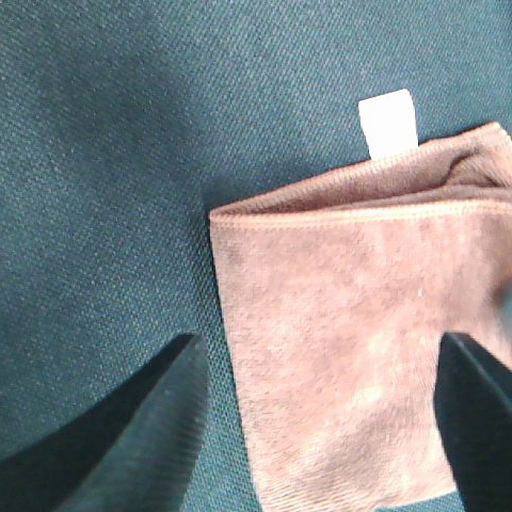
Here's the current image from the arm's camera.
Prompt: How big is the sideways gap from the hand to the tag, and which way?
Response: 3.3 cm to the right

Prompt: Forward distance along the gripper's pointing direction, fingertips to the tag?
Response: 14.2 cm

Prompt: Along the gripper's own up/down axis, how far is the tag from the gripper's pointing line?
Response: 3.8 cm up

